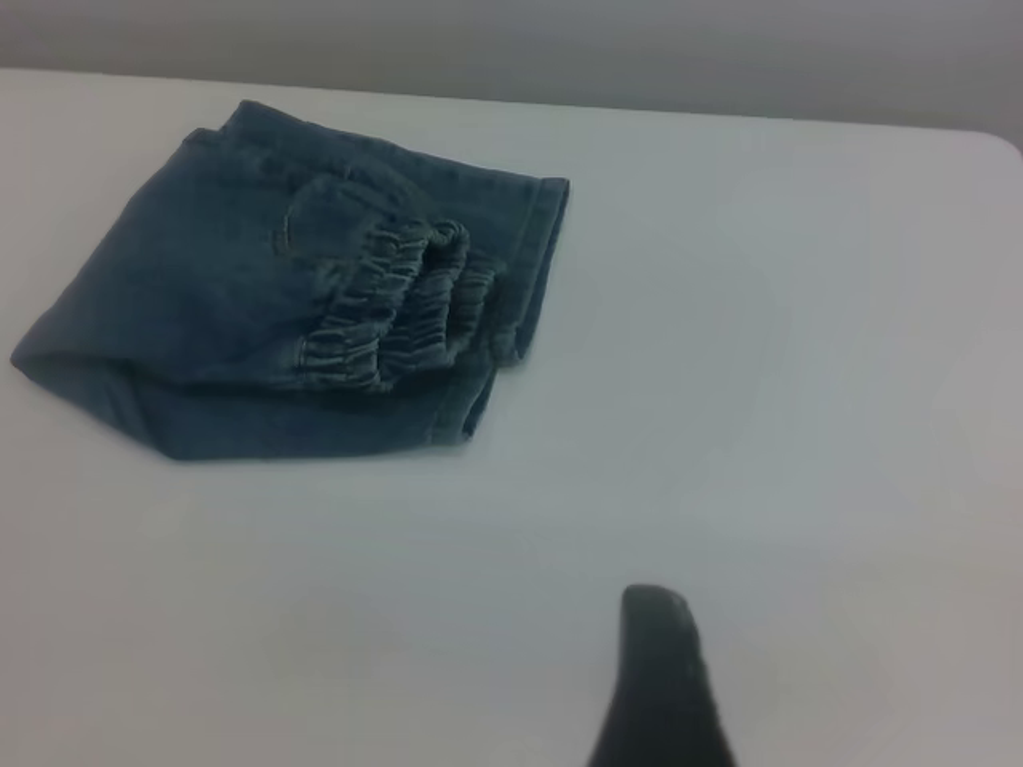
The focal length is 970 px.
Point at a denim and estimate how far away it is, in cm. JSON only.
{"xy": [307, 291], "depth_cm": 56.4}
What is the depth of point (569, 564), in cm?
50.1
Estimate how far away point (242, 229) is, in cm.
61.1
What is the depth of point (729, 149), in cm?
72.5
